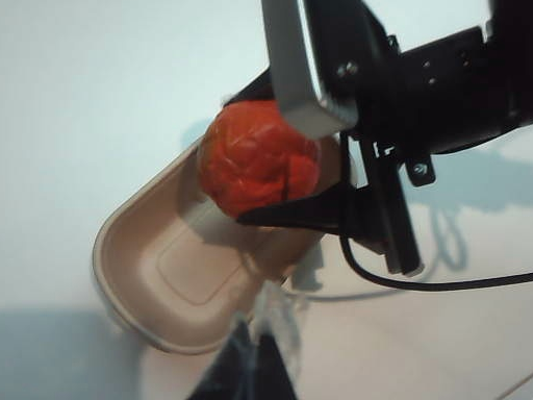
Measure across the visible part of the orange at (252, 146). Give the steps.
Physical size ~ 6.1 cm
Endpoints: (239, 102), (270, 204)
Apparent size = sqrt((270 - 239)**2 + (204 - 102)**2) = 107 px
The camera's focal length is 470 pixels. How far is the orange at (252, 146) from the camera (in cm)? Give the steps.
Depth = focal length * physical size / apparent size = 470 * 6.1 / 107 = 26.8 cm
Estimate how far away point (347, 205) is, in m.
0.229
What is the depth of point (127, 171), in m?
0.376
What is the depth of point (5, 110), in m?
0.381
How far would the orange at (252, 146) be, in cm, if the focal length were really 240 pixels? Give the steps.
Depth = focal length * physical size / apparent size = 240 * 6.1 / 107 = 13.7 cm
